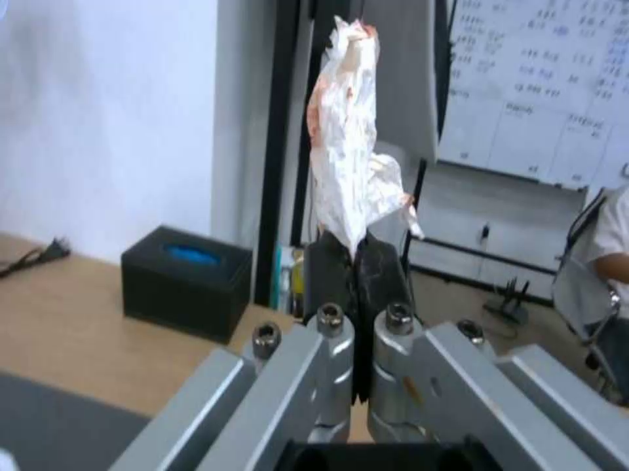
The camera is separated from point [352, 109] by 12.0 cm.
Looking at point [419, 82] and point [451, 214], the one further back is point [451, 214].
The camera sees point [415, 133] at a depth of 156.6 cm.
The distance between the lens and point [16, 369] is 44.3 cm.
